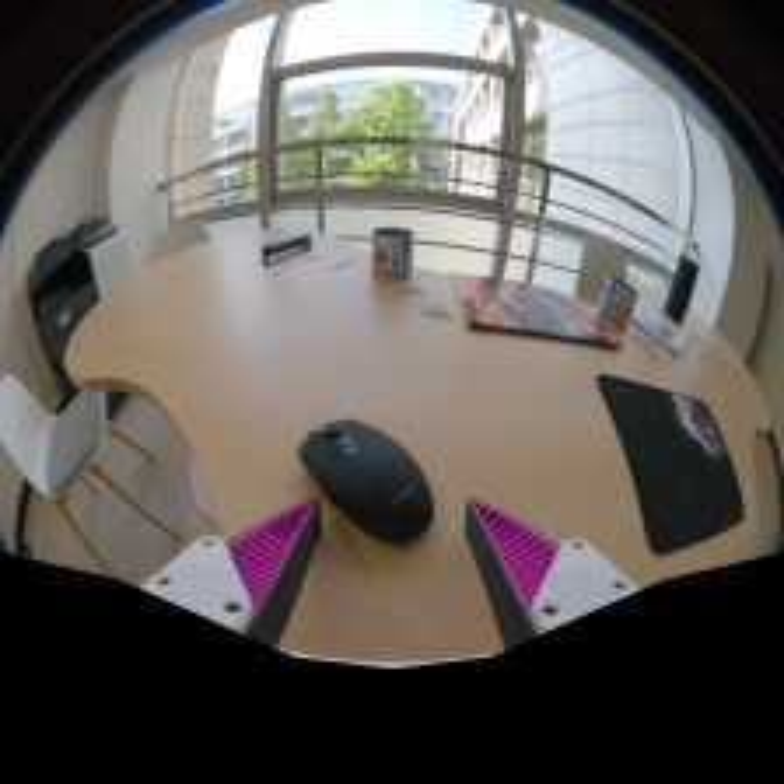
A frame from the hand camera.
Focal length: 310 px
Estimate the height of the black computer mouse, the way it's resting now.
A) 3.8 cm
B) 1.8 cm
A
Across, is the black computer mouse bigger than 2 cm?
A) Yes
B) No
A
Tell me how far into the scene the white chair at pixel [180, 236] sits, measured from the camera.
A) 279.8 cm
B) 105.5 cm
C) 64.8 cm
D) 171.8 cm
B
